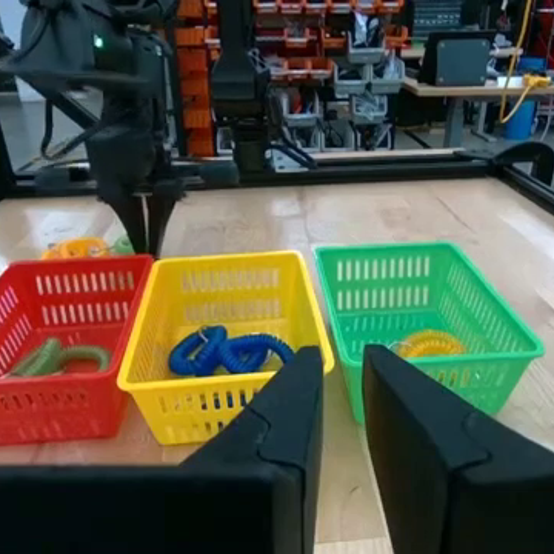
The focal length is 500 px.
* **the yellow basket @ (245, 291) horizontal side vs hand:** Left.
* **end effector tip to the green basket @ (402, 290) distance:** 0.296 meters.
* **end effector tip to the blue spring keychain distance:** 0.223 meters.
* **fingertip approach offset of the yellow basket @ (245, 291):** 0.261 meters.
